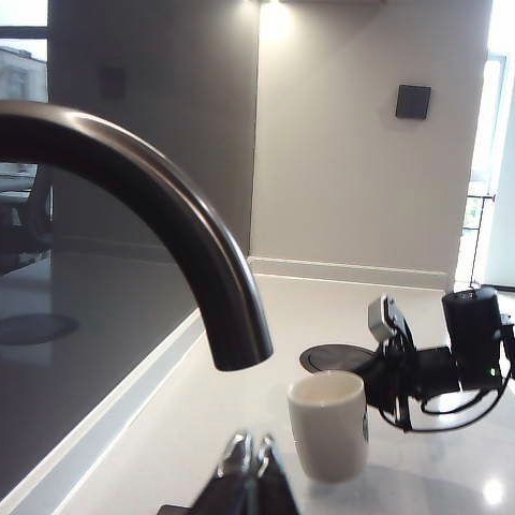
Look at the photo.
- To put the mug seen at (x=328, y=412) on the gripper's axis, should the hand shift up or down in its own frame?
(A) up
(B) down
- (B) down
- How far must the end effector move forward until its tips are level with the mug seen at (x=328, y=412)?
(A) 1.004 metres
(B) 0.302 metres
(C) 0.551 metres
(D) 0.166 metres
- (B) 0.302 metres
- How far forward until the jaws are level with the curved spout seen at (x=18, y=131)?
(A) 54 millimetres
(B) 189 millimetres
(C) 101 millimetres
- (C) 101 millimetres
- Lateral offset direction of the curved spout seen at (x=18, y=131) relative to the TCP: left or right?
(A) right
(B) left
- (B) left
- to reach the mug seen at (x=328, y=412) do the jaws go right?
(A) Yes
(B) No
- (A) Yes
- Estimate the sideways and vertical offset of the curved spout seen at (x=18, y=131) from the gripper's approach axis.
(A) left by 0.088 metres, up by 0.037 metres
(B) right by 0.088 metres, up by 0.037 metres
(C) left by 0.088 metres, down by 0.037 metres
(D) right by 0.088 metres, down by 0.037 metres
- (A) left by 0.088 metres, up by 0.037 metres
